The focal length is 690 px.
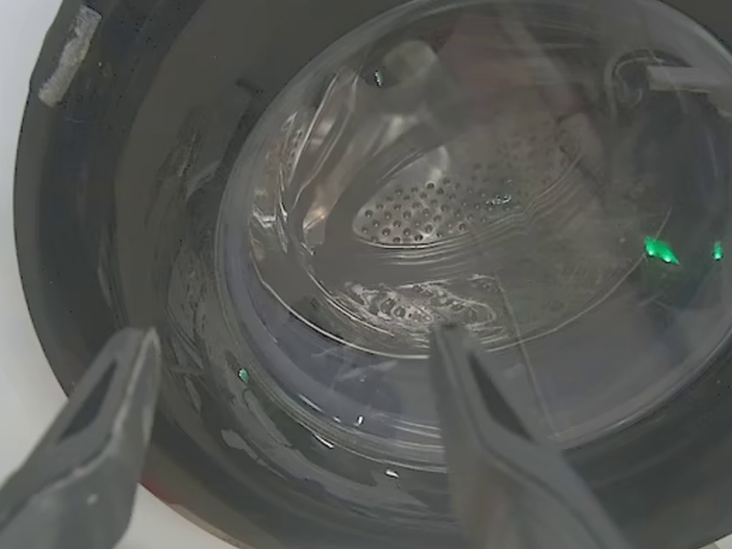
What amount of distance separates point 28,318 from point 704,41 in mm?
402

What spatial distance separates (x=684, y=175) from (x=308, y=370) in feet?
0.83

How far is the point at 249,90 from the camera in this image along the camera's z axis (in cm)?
34.4

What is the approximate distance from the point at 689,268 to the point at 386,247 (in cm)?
18.2

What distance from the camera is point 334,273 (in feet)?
1.49

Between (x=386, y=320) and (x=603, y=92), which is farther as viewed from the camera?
(x=386, y=320)

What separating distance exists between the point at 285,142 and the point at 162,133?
77 mm

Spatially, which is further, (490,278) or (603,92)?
(490,278)

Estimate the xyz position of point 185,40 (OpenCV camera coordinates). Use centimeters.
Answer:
(-8.2, -10.7, 31.3)

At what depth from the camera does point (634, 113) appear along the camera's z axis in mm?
390

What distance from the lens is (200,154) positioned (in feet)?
1.16

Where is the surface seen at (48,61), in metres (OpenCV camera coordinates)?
(-0.142, -0.096, 0.301)

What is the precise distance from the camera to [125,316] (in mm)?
384

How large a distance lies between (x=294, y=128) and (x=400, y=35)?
7.5 centimetres

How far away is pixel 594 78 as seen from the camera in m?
0.38

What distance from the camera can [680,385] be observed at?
1.454ft

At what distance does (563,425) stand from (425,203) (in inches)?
7.13

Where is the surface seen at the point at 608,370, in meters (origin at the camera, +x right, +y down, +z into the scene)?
(0.160, 0.064, 0.468)

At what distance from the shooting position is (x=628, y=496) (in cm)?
46.5

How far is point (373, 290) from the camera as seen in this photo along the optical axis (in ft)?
1.53

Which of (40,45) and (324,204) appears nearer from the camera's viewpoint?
(40,45)
